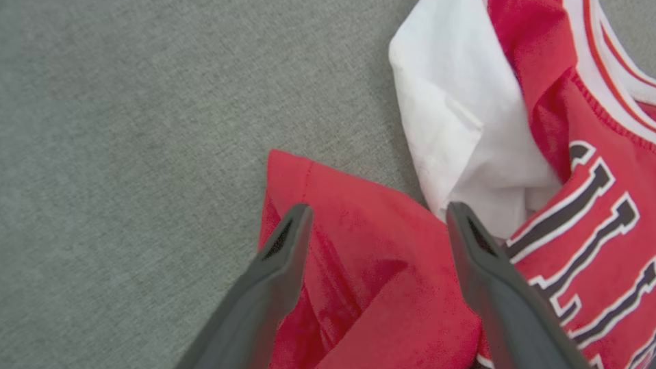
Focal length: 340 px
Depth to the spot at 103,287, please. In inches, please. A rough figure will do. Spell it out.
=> Five inches
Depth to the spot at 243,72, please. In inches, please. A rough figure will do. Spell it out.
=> Six inches
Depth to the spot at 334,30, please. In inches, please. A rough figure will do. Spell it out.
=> Six inches
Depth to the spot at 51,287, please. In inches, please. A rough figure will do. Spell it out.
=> Five inches
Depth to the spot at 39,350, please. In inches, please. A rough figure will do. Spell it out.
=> Five inches
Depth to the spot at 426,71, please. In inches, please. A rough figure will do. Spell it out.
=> Six inches
